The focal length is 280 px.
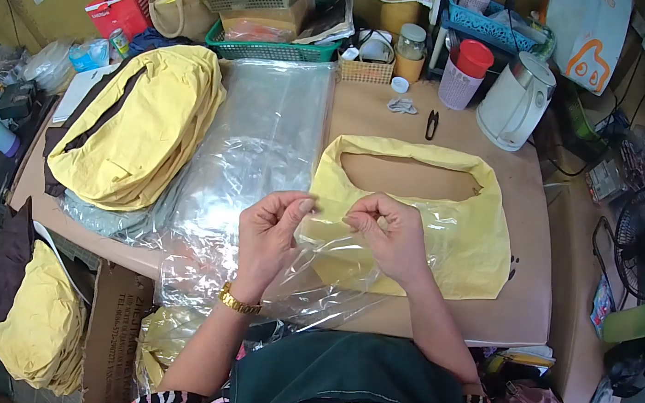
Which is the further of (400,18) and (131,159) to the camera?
(400,18)

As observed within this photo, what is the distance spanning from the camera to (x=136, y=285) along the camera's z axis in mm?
757

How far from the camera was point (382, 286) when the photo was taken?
427 mm

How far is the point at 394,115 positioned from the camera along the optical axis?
0.585 metres

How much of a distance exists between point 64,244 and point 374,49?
1.929 meters

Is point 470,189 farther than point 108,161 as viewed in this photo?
Yes

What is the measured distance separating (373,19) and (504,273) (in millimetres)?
677

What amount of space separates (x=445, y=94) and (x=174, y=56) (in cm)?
62.3

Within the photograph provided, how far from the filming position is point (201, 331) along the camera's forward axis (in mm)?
295

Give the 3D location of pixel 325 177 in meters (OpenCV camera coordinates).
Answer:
(0.005, -0.040, 0.477)

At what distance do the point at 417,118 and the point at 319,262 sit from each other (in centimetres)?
38.8

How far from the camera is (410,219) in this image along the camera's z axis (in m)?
0.289

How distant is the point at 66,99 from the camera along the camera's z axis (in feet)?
2.039

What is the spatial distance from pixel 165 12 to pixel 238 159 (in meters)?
0.480

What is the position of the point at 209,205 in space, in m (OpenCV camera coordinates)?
(-0.200, 0.006, 0.475)

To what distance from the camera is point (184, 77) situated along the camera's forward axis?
46.4cm

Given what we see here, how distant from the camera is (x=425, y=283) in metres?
0.301

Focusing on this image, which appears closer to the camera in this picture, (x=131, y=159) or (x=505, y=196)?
(x=131, y=159)

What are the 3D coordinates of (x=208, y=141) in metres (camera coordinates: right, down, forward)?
(-0.217, -0.117, 0.505)

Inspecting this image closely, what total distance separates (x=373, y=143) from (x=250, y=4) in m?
0.412

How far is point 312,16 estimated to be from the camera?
67.5 centimetres
